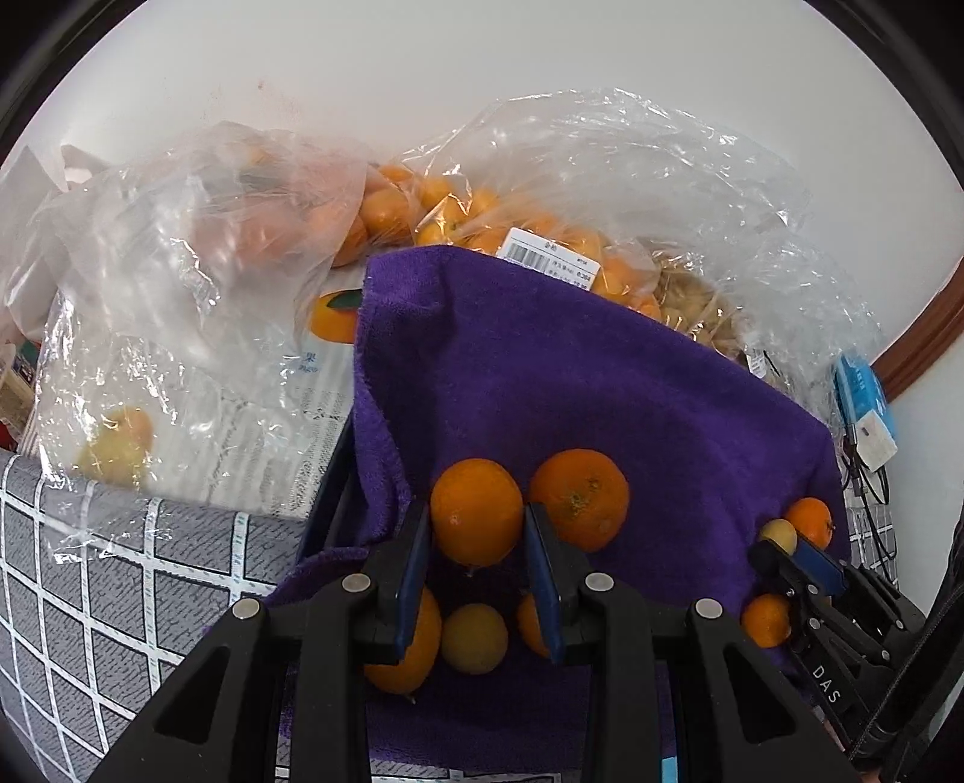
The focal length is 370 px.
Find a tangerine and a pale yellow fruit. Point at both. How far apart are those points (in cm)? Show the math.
Tangerine: pixel (476, 511), depth ≈ 10.9 cm
Pale yellow fruit: pixel (473, 638), depth ≈ 10.3 cm
Offset in the image plane ≈ 4.2 cm
Depth offset = 10.9 − 10.3 = 0.6 cm
Straight-line distance = √(offset in the image plane² + depth offset²) = √(4.2² + 0.6²) = 4.2 cm
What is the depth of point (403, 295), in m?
0.14
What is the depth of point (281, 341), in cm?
13.4
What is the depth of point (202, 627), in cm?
9.4
